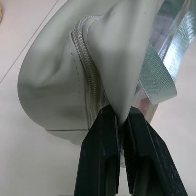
### What's the camera depth reading for the fabric @ [121, 107]?
(1) 3.4 cm
(2) 7.5 cm
2

### Where along the depth axis is the point at [45, 32], counting from the camera?
(1) 2.6 cm
(2) 5.0 cm
(3) 9.6 cm
(4) 1.3 cm
3

### For the point at [59, 16] and the point at [114, 82], which is farther from the camera?
(1) the point at [114, 82]
(2) the point at [59, 16]
2

### how far the fabric @ [121, 107] from the point at [114, 82]
Use centimetres.
1.2 cm

### which of the point at [35, 27] and the point at [32, 81] does the camera see from farther away
(1) the point at [35, 27]
(2) the point at [32, 81]
1

### How far does the point at [57, 52] lie from the point of view of this shot?
(1) 5.0 cm
(2) 9.2 cm
2

### The point at [74, 81] is how far from the camera?
(1) 28.6 cm
(2) 16.3 cm
(3) 5.3 cm
(4) 9.3 cm
4

